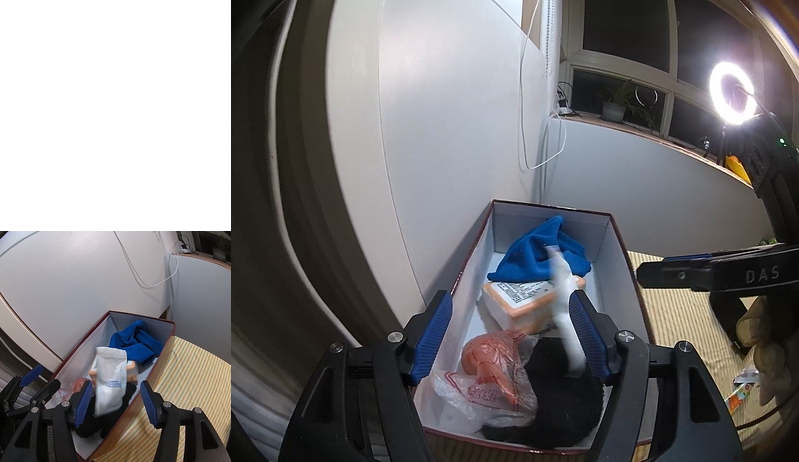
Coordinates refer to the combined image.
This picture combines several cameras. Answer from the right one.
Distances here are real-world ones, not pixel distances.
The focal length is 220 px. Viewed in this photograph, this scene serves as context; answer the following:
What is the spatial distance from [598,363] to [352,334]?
160 mm

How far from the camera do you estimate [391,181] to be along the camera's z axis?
0.403 ft

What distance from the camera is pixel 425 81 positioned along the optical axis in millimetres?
121

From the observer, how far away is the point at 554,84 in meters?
0.606

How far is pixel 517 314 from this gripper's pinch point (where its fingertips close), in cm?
8.4

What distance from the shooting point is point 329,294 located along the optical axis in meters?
0.098

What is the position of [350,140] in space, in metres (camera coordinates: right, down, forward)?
(-0.077, -0.046, 0.077)

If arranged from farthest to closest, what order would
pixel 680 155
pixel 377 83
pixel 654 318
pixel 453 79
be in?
pixel 680 155 > pixel 654 318 > pixel 453 79 > pixel 377 83

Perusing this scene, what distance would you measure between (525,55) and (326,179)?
0.400m

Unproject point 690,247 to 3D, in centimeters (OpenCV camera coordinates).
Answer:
(71.2, 4.6, 65.1)

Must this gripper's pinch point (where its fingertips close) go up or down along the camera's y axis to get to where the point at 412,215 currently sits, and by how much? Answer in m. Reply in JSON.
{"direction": "up", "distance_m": 0.051}

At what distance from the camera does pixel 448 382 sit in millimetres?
139

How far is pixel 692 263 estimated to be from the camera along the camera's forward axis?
9.2 cm

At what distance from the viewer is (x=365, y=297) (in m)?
0.116

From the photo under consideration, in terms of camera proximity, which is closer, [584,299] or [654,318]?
[584,299]

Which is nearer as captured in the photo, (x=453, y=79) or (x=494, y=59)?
(x=453, y=79)

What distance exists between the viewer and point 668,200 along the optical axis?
1.982ft

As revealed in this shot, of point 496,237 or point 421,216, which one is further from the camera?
point 496,237

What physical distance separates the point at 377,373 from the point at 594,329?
0.273 ft

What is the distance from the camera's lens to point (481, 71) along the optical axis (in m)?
0.189

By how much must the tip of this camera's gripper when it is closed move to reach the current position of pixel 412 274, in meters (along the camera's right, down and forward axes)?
(-0.077, -0.005, 0.027)

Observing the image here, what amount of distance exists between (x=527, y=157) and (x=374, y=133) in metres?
0.440

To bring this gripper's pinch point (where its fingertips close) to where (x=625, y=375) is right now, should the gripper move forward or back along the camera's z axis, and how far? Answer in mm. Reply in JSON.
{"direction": "back", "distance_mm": 79}

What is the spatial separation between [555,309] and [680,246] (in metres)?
0.759

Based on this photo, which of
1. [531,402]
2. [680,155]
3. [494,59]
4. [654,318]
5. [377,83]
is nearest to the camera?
[377,83]

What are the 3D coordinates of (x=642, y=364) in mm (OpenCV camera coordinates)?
(44, 43, 55)
